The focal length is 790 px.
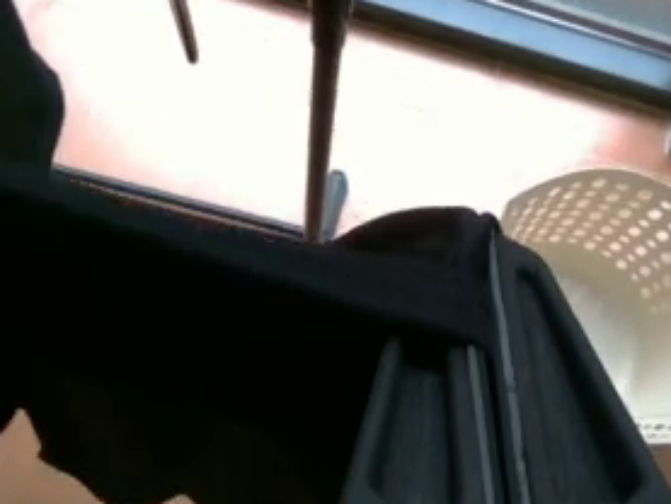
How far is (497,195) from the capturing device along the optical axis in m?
1.372

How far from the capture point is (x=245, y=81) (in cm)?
139.9

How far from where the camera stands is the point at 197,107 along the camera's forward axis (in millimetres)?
1380

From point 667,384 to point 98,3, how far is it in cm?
114.9

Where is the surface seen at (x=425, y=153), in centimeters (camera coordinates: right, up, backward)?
(16.2, 17.1, -138.2)

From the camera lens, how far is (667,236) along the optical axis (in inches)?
44.35

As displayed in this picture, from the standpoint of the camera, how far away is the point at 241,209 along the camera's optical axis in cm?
132.9

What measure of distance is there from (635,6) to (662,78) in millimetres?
144

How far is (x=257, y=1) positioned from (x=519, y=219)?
670 mm

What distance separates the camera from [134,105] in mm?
1376

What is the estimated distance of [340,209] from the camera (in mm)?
1324

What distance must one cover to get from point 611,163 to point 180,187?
0.766m

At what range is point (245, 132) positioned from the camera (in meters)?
1.372

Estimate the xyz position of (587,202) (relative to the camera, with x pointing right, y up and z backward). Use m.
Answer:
(0.372, 0.073, -1.126)

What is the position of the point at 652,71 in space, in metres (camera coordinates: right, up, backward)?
(0.585, 0.332, -1.405)

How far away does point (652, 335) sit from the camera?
4.072 feet

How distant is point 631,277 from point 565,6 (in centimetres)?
51.6
